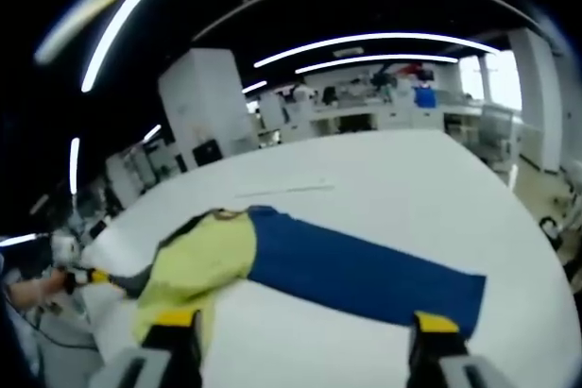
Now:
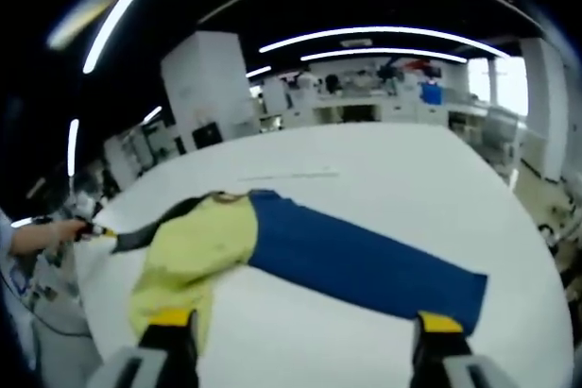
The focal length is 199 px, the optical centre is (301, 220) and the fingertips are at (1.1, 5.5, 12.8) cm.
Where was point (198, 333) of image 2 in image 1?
[202, 337]
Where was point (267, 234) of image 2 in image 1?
[266, 249]
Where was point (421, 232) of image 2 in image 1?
[417, 238]
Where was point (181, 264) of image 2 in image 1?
[184, 280]
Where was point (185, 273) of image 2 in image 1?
[187, 288]
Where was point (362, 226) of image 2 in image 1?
[358, 236]
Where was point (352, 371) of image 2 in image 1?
[350, 377]
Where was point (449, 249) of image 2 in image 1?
[446, 254]
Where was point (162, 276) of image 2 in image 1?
[165, 291]
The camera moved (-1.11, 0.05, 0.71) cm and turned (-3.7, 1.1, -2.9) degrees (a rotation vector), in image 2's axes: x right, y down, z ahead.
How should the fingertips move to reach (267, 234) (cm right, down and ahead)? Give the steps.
Match in image 1: (266, 249)
Lens distortion: small
With the camera's turn undone = (266, 249) rotated by (3.7, -1.1, 2.9) degrees = (261, 234)
Shift in x = 261 − 267 = -6 px, too small to triangulate
Depth ≈ 31.0 cm
Right of the camera = (x − centre x) × depth / focal length = (267 − 301) × 31.0 / 199 = -5.3 cm
Down from the camera = (y − centre y) × depth / focal length = (234 − 220) × 31.0 / 199 = 2.2 cm
From the fingertips = (right, down, depth) − fingertips = (-5.3, 2.2, 31.0) − (1.1, 5.5, 12.8) = (-6.4, -3.3, 18.2) cm
Would closing now pinch that exact spot? no
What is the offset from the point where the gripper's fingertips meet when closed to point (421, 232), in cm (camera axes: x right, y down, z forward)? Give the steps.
Match in image 1: (417, 238)
Lens distortion: too large to triangulate
Depth ≈ 25.2 cm
Right of the camera ≈ 17.5 cm
Down from the camera ≈ 1.7 cm
From the fingertips = (right, down, depth) − fingertips = (17.5, 1.7, 25.2) − (1.1, 5.5, 12.8) = (16.4, -3.8, 12.4) cm
Would closing now pinch that exact spot? no
